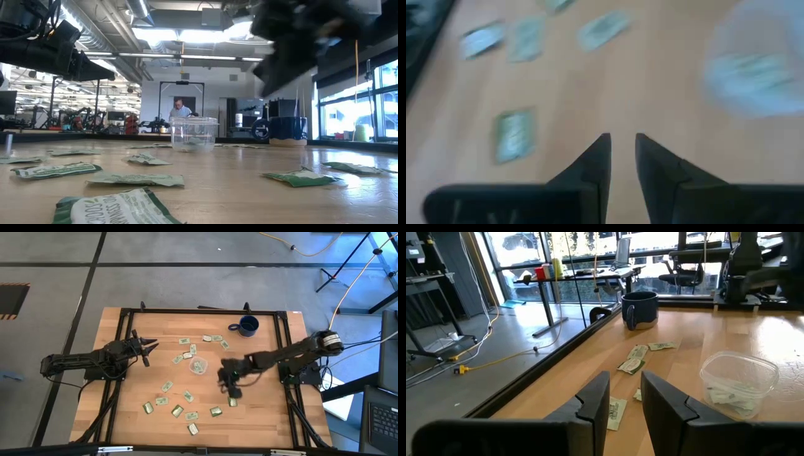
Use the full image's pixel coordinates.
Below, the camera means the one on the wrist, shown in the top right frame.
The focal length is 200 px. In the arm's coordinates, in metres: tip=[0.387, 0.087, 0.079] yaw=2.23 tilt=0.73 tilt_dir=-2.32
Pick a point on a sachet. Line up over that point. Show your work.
Sachet: pixel (515, 134)
Where the gripper would land: (628, 163)
Gap right in the image: about -0.119 m
Gap up in the image: about 0.030 m
Image right, in the arm's axes = (cos(yaw), sin(yaw)) = (cos(2.23), sin(2.23)) = (-0.612, 0.790)
Image up, in the arm's axes = (-sin(yaw), cos(yaw)) = (-0.790, -0.612)
Move = gap right * image right + gap up * image up = -0.119 * (-0.612, 0.790) + 0.030 * (-0.790, -0.612) = (0.049, -0.112) m
Goal = tip + move = (0.387, 0.087) + (0.049, -0.112) = (0.436, -0.025) m
Distance to move = sqrt(0.049^2 + (-0.112)^2) = 0.122 m
Lined up already (within 0.02 m)? 0.122 >= 0.02, so no
